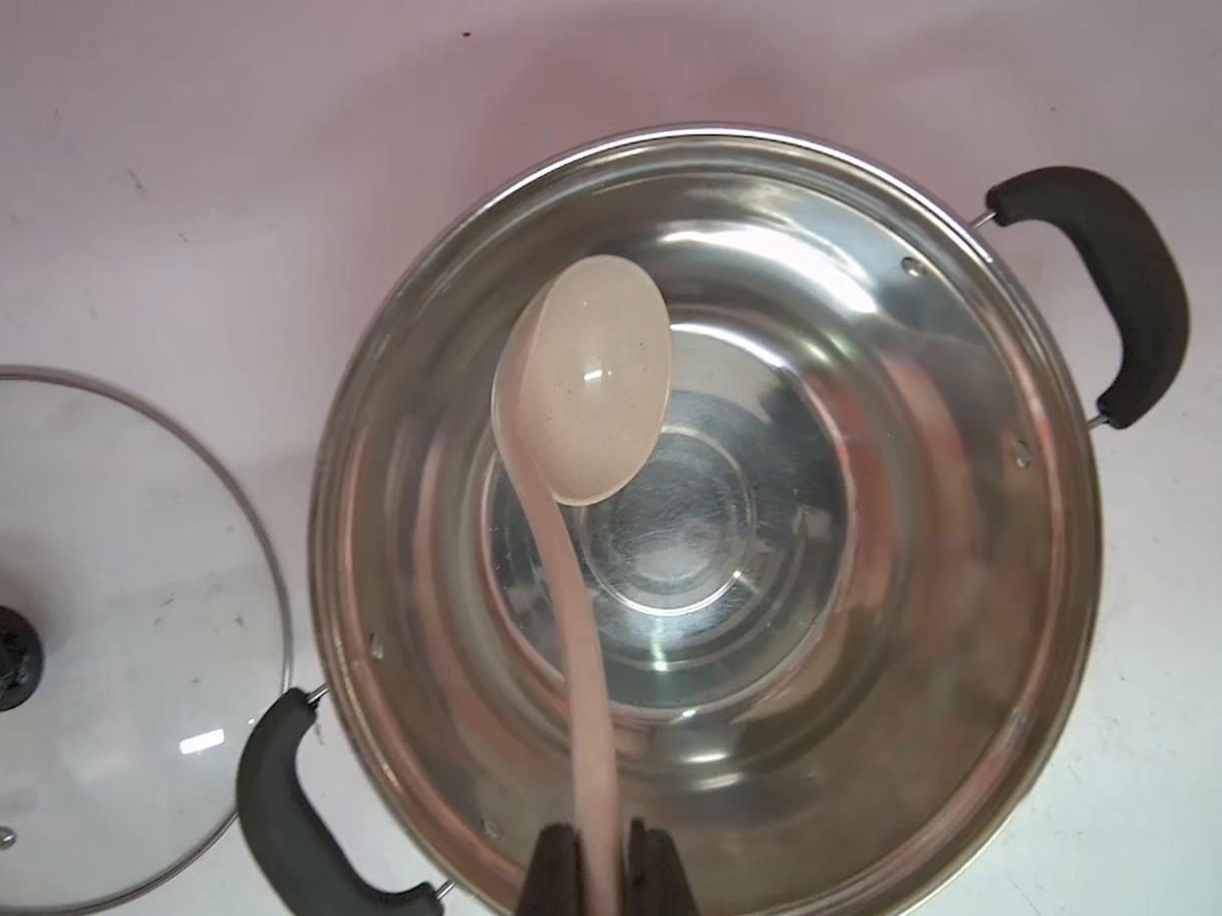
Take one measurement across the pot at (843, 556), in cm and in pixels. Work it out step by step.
Real size ≈ 26.6 cm
Opposite edges: (326, 427), (1093, 615)
Size in the image = √((1093 − 326)² + (615 − 427)²) = 790 px
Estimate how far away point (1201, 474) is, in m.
0.347
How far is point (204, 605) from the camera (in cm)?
32.4
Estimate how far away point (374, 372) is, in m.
0.218
